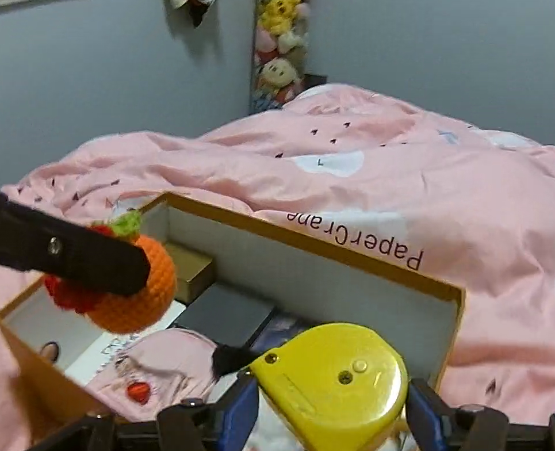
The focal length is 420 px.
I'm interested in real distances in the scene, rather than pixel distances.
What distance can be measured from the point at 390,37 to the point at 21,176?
1.70 m

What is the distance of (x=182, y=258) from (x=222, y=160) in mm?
220

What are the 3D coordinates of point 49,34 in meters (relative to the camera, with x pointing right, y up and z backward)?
(-0.805, 0.683, -1.242)

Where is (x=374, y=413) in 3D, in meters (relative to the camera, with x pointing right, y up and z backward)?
(0.030, -0.059, -0.124)

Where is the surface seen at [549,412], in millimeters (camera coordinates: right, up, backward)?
(230, -154, -288)

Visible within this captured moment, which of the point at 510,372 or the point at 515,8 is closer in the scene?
the point at 510,372

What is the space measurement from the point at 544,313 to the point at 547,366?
0.08m

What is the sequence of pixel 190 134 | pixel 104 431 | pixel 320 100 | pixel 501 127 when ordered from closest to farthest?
pixel 104 431, pixel 320 100, pixel 501 127, pixel 190 134

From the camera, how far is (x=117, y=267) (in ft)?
0.47

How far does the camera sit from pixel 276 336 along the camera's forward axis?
39.2 cm

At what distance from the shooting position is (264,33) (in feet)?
6.69

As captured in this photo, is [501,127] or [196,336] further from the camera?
[501,127]

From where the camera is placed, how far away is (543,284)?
1.375 ft

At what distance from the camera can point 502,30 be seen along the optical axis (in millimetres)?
1595

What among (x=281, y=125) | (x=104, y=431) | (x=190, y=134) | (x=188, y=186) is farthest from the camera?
(x=190, y=134)

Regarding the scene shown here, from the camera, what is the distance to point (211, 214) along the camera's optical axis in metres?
0.41

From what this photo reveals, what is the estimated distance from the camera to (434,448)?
0.296ft

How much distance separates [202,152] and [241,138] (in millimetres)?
145

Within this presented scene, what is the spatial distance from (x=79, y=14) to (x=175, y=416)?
163.0 centimetres

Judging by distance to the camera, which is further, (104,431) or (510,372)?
(510,372)

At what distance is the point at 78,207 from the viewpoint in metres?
0.57

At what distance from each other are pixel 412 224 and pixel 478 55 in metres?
1.63

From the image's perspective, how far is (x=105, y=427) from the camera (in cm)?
8.1
